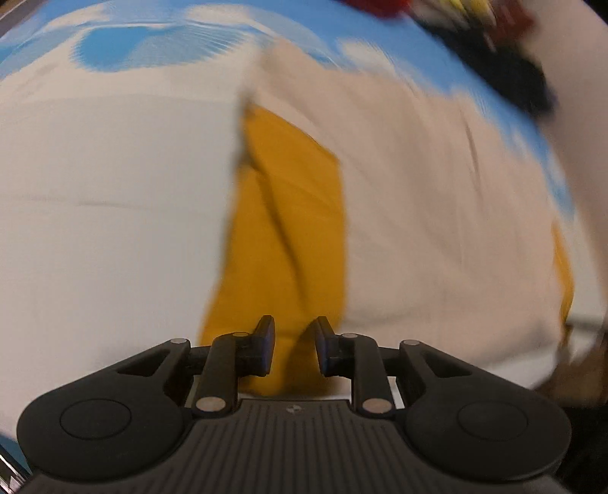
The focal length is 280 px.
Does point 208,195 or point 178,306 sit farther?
point 208,195

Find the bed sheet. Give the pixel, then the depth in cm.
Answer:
[106, 228], 17.7 cm

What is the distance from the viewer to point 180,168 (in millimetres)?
215

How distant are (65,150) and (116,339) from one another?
0.179 meters

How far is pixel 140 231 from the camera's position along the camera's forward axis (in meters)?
0.186

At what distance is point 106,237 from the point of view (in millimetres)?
174

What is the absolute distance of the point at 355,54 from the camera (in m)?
0.428

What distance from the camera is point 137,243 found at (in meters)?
0.182

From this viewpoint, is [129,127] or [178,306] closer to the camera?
[178,306]

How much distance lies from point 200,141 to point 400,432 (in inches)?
10.02

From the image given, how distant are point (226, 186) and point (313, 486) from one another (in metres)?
0.218

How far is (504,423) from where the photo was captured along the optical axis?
0.141 ft

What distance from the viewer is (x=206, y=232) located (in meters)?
0.203

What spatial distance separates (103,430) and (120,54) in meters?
0.403

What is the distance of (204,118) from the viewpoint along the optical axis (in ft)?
0.798

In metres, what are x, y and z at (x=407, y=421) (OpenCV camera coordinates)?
(0.025, 0.038, 0.053)

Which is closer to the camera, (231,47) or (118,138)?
(118,138)

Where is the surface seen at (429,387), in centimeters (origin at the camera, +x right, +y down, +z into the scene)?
(3.6, 3.6, 6.4)
